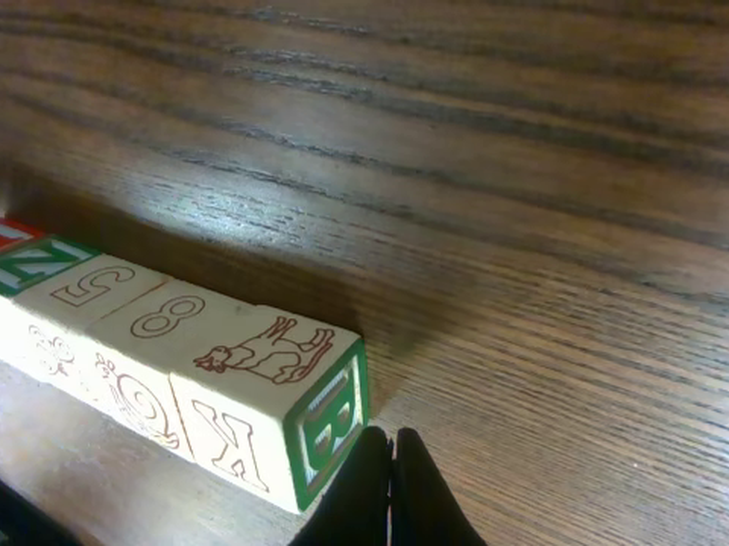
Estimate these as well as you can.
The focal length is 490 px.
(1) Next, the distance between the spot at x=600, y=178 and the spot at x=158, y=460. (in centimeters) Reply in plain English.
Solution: ~20.5 cm
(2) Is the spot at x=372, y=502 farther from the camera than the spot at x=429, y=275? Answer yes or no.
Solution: No
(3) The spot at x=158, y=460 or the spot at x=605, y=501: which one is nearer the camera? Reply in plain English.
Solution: It looks like the spot at x=605, y=501 is nearer.
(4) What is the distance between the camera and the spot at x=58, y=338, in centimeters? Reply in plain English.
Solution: Estimated at 12.6 cm.
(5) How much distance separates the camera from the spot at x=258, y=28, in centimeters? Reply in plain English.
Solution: Depth: 9.0 cm.
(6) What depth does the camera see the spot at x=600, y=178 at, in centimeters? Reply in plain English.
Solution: It's 7.1 cm away.
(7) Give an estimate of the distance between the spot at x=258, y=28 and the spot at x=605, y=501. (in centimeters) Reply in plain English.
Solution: Around 11.4 cm.
